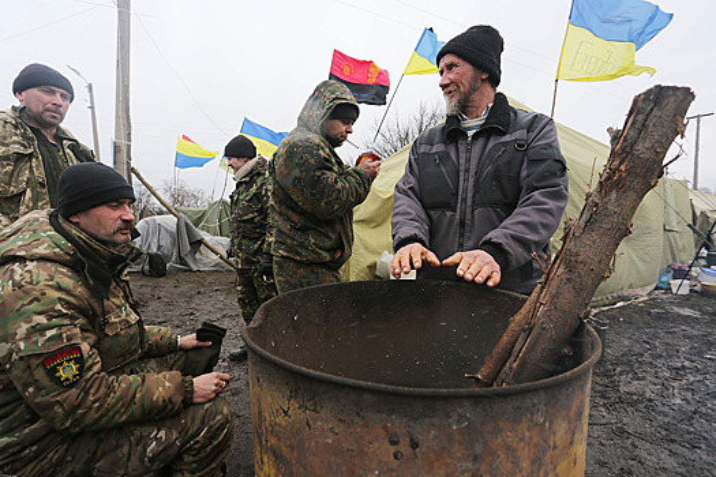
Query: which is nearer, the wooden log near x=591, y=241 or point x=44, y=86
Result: Of the wooden log near x=591, y=241 and point x=44, y=86, the lower depth value goes to the wooden log near x=591, y=241.
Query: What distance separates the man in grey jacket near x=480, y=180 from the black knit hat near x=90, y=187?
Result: The direct distance between the man in grey jacket near x=480, y=180 and the black knit hat near x=90, y=187 works out to 1.15 meters.
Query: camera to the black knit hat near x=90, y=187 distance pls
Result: In camera coordinates, the black knit hat near x=90, y=187 has a depth of 1.32 meters.
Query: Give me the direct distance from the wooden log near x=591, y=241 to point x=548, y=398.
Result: The direct distance between the wooden log near x=591, y=241 and point x=548, y=398 works out to 0.35 meters.
